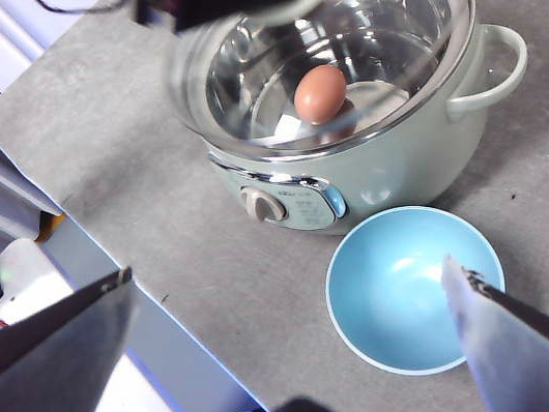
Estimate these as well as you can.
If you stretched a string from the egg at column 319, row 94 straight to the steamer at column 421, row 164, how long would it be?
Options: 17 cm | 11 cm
11 cm

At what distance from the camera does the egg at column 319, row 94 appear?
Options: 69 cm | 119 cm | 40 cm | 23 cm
40 cm

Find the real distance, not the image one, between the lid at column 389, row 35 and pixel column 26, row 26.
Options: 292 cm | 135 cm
135 cm

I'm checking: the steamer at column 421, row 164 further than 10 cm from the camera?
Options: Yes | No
Yes

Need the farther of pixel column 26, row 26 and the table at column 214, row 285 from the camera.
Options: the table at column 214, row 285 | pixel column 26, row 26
pixel column 26, row 26

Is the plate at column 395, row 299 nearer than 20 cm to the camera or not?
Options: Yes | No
No

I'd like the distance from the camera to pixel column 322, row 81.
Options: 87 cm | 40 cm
40 cm

